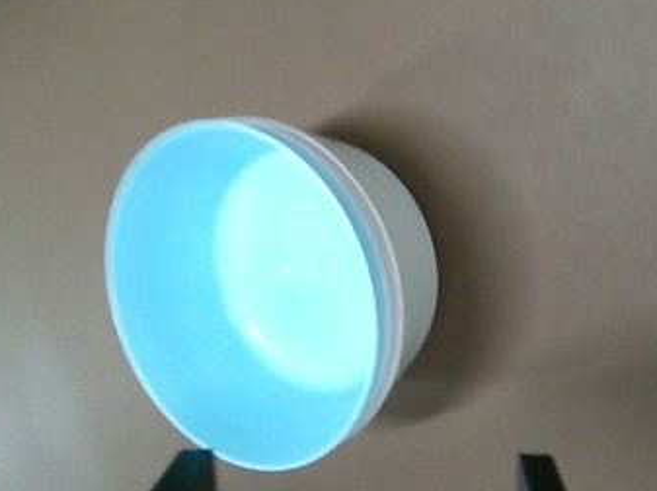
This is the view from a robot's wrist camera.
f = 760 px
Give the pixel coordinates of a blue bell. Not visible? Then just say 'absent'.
absent
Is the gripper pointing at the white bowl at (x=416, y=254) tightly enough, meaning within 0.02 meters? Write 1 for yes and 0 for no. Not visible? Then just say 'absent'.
0
